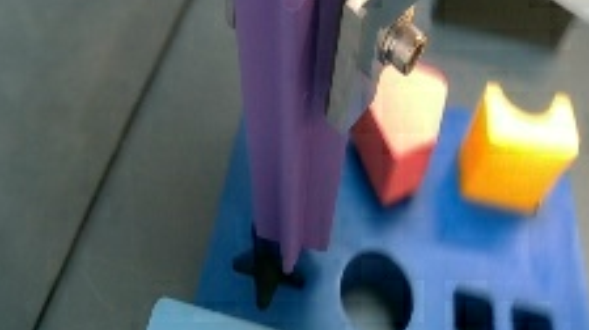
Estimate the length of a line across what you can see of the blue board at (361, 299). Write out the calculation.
Actual size ≈ 20.9 cm
Edge pixels: (235, 314), (581, 275)
Apparent size = √((581 - 235)² + (314 - 275)²) = 348 px
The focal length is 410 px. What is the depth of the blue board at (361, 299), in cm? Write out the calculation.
Depth = focal length · actual size / apparent size = 410 · 20.9 / 348 = 24.6 cm
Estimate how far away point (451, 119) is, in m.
0.30
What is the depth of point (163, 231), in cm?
32.5
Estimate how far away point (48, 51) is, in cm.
32.7
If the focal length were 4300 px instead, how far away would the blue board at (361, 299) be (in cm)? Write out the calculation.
Depth = focal length · actual size / apparent size = 4300 · 20.9 / 348 = 258.2 cm
